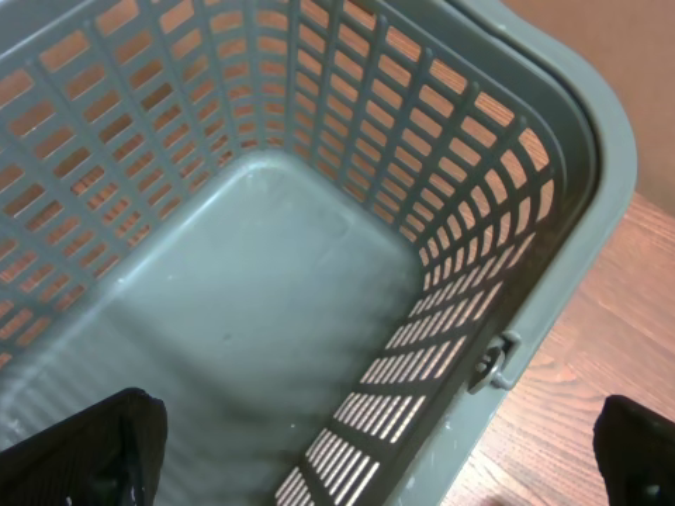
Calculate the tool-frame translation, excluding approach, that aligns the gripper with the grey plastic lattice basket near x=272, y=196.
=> 0.107 metres left, 0.081 metres down
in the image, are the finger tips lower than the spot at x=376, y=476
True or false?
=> False
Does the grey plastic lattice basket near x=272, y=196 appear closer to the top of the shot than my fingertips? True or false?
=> True
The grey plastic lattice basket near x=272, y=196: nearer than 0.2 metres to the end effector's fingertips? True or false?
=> False
